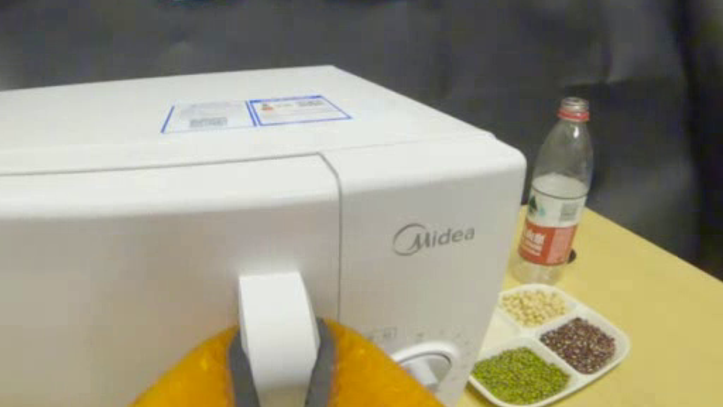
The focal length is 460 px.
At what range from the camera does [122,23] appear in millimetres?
455

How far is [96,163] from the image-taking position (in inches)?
5.77

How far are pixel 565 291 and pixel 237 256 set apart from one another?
1.490 feet

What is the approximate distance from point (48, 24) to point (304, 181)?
0.510m

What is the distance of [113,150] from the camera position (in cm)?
16.0

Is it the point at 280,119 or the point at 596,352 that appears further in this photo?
the point at 596,352

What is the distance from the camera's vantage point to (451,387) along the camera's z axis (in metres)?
0.236

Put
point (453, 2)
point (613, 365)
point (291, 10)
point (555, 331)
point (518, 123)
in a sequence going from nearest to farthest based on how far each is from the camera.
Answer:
point (613, 365), point (555, 331), point (291, 10), point (453, 2), point (518, 123)

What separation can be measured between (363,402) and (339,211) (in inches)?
2.79

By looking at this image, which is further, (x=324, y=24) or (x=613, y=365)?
(x=324, y=24)

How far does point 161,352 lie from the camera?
0.159 meters

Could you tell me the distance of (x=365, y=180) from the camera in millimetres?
151

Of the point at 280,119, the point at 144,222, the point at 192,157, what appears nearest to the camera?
the point at 144,222

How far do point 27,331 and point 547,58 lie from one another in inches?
30.20

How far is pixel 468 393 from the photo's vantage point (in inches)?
14.48

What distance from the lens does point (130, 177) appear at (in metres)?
0.137

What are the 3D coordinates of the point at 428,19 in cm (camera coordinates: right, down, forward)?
(10.6, -29.3, 59.5)

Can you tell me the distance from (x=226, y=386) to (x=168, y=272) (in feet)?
0.172

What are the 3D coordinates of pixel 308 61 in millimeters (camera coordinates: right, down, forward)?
(-67, -212, 564)

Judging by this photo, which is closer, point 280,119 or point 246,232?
point 246,232

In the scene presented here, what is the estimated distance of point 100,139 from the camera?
0.573 feet

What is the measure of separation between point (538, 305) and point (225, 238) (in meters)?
0.407

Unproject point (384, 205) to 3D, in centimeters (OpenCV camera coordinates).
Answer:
(0.8, 0.1, 15.6)
